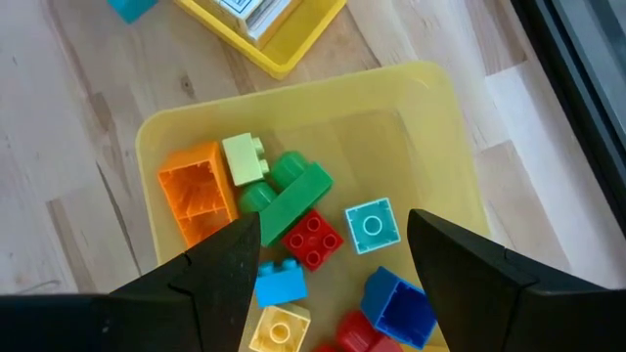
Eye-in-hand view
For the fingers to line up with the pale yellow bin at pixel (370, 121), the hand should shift 3.6 cm to the right.
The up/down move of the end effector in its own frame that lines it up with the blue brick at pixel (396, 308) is 9.0 cm down.
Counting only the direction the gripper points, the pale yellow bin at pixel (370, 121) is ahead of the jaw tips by 15.5 cm.
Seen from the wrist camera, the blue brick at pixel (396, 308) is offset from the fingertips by 4.2 cm to the right.
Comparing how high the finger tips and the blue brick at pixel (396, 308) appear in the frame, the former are higher.
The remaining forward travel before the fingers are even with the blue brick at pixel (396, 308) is 5.9 cm.
